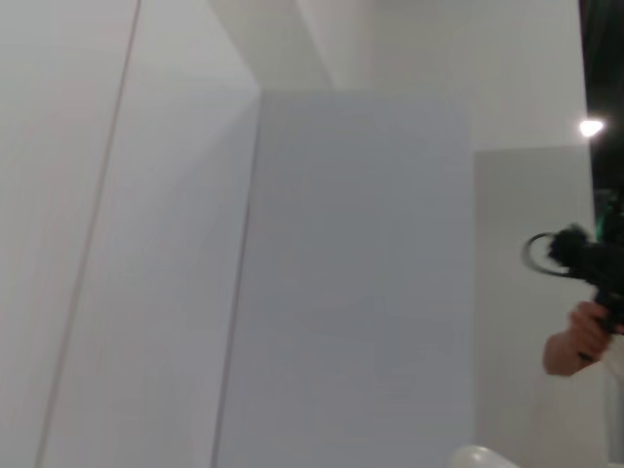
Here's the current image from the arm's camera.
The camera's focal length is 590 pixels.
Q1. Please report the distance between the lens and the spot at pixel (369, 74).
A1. 2.24 m.

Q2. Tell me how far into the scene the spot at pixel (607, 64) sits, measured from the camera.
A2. 4.17 m.

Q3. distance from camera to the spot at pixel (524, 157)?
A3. 1.99 m.

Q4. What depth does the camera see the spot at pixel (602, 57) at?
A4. 4.11 m.

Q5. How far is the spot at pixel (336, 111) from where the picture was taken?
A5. 1.10 m.

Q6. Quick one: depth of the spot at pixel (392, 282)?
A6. 0.97 m.

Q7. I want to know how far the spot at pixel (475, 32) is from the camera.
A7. 2.24 m.

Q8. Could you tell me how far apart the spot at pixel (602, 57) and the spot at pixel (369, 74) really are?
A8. 2.66 m.

